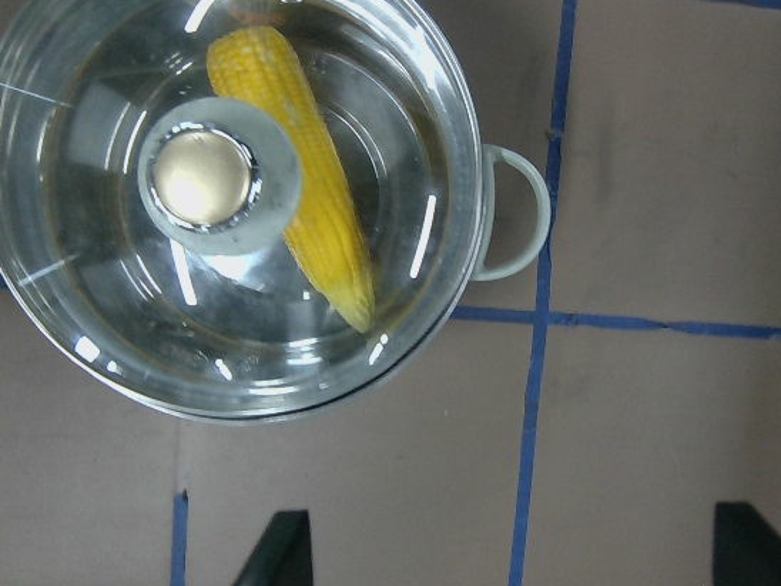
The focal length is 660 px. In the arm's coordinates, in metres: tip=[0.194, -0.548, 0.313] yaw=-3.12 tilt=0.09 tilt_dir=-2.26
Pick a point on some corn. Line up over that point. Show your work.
Corn: pixel (251, 63)
Going straight down, the gripper lands at: (453, 350)
Error right in the picture ≈ -0.110 m
Error up in the picture ≈ 0.172 m
Picture right, in the arm's axes = (cos(yaw), sin(yaw)) = (cos(-3.12), sin(-3.12)) = (-1.000, -0.022)
Picture up, in the arm's axes = (-sin(yaw), cos(yaw)) = (0.022, -1.000)
Move = error right * picture right + error up * picture up = -0.110 * (-1.000, -0.022) + 0.172 * (0.022, -1.000) = (0.114, -0.170) m
Goal = tip + move = (0.194, -0.548) + (0.114, -0.170) = (0.308, -0.718) m
Length of the move = sqrt(0.114^2 + (-0.170)^2) = 0.205 m
Lined up already (within 0.02 m)? 0.205 >= 0.02, so no
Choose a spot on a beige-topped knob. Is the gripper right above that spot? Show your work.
Beige-topped knob: pixel (201, 170)
Going straight down, the gripper lands at: (453, 350)
Error right in the picture ≈ -0.108 m
Error up in the picture ≈ 0.102 m
Picture right, in the arm's axes = (cos(yaw), sin(yaw)) = (cos(-3.12), sin(-3.12)) = (-1.000, -0.022)
Picture up, in the arm's axes = (-sin(yaw), cos(yaw)) = (0.022, -1.000)
Move = error right * picture right + error up * picture up = -0.108 * (-1.000, -0.022) + 0.102 * (0.022, -1.000) = (0.110, -0.100) m
Goal = tip + move = (0.194, -0.548) + (0.110, -0.100) = (0.304, -0.648) m
Length of the move = sqrt(0.110^2 + (-0.100)^2) = 0.149 m
Lined up (within 0.02 m)? 0.149 >= 0.02, so no
